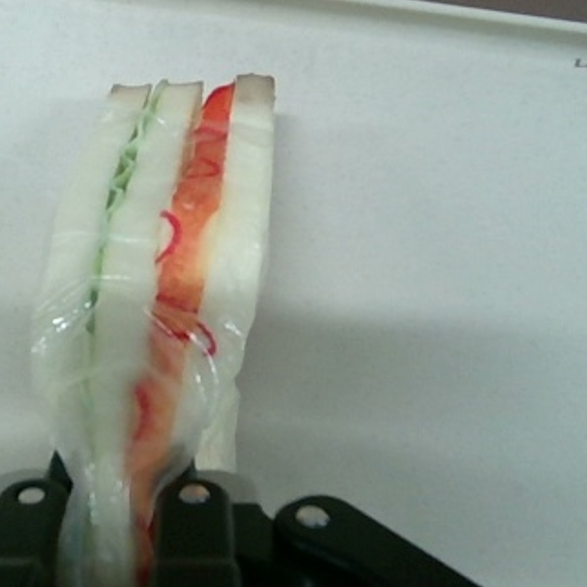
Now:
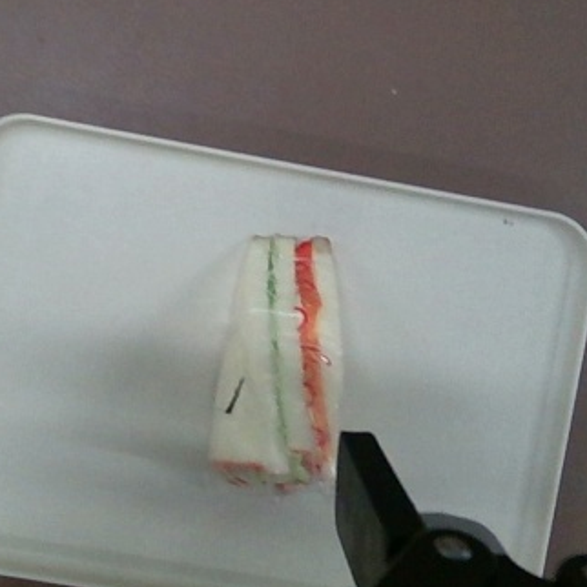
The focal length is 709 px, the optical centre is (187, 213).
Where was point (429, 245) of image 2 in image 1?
[441, 110]
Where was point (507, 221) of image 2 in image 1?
[582, 58]
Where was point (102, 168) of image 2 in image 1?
out of view
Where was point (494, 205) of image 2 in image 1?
[558, 27]
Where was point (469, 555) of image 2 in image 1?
on the gripper
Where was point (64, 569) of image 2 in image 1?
out of view
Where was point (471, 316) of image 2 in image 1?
[525, 236]
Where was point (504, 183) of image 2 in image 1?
out of view
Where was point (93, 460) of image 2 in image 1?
out of view
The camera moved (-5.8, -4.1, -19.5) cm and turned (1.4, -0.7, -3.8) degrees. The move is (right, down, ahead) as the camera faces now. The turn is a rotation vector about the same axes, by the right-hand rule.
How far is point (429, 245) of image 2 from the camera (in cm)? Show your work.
Same point in image 1: (441, 110)
Lens distortion: small
With the camera's turn undone = (441, 110) rotated by (-1.4, 0.7, 3.8) degrees = (456, 145)
Disparity in y = 145 − 245 = -100 px
Pixels from centre = 145 − 213 = -68 px
Depth = (focal length × move down − pixels from centre × move ahead) ÷ disparity = (709 × (-4.1) − (-68) × (-19.5)) ÷ (-100) = (-2906.9 − 1326) ÷ (-100) = -4232.9 ÷ (-100) = 42.3 cm
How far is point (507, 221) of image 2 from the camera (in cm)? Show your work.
Same point in image 1: (582, 58)
Lens distortion: small
With the camera's turn undone = (582, 58) rotated by (-1.4, 0.7, 3.8) degrees = (600, 102)
Disparity in y = 102 − 221 = -119 px
Pixels from centre = 102 − 213 = -111 px
Depth = (focal length × move down − pixels from centre × move ahead) ÷ disparity = (709 × (-4.1) − (-111) × (-19.5)) ÷ (-119) = (-2906.9 − 2164.5) ÷ (-119) = -5071.4 ÷ (-119) = 42.6 cm
